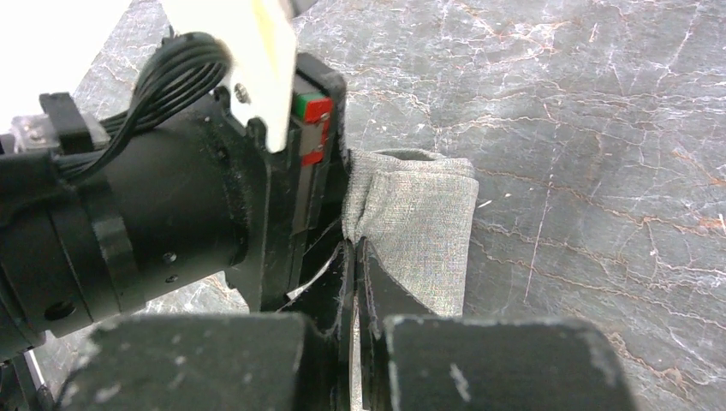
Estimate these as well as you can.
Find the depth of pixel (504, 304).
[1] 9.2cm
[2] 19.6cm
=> 2
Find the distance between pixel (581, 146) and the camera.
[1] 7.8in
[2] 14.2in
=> 1
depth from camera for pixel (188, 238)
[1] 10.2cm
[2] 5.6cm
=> 1
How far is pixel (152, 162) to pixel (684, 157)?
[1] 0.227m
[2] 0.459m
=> 1
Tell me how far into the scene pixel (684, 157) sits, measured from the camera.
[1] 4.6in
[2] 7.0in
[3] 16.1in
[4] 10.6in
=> 2
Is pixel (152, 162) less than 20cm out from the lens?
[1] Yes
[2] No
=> 1
